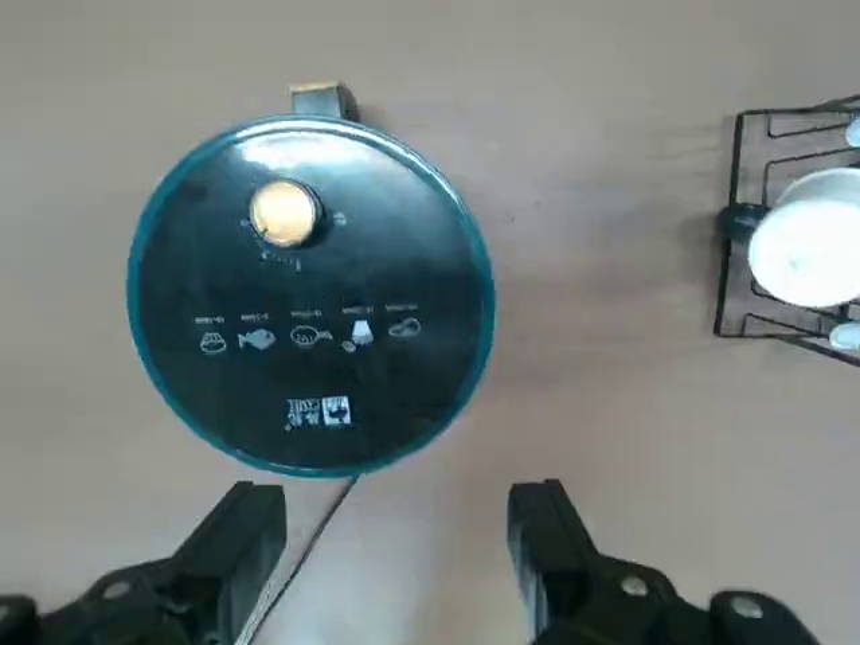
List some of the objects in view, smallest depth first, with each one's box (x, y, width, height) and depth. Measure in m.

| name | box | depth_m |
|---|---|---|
| dark green round appliance | [128, 85, 366, 392] | 0.289 |
| white mug | [748, 168, 112, 140] | 0.391 |
| black wire rack | [714, 94, 146, 273] | 0.506 |

